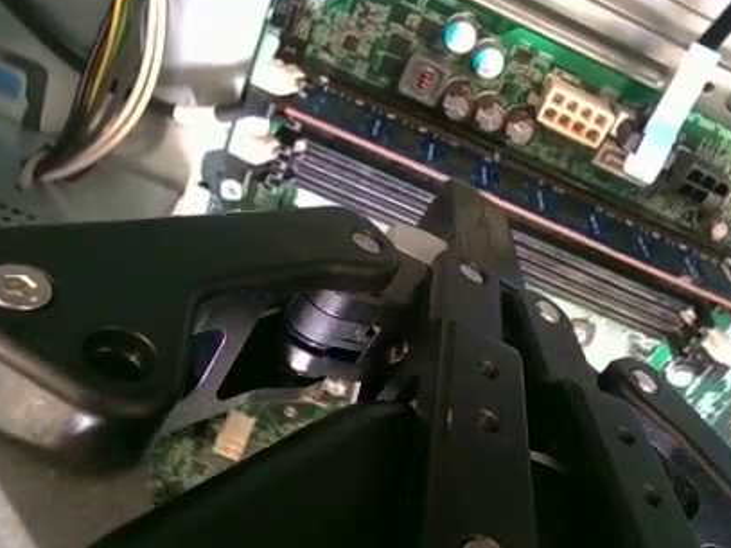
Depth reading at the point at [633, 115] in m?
0.182 m
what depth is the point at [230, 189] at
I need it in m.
0.219 m
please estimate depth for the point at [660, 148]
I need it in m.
0.173 m
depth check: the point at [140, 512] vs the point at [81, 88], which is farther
The point at [81, 88]
